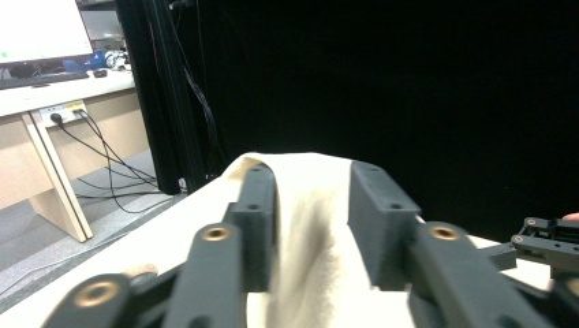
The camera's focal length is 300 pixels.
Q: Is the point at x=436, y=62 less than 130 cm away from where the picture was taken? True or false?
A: true
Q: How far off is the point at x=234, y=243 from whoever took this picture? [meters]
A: 0.067 m
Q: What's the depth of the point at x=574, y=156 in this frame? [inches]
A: 30.4 in
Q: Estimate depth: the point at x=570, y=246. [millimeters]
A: 219 mm
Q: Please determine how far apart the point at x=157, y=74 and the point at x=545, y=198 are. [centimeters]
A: 143.5 cm
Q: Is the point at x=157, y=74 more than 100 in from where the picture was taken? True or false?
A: false
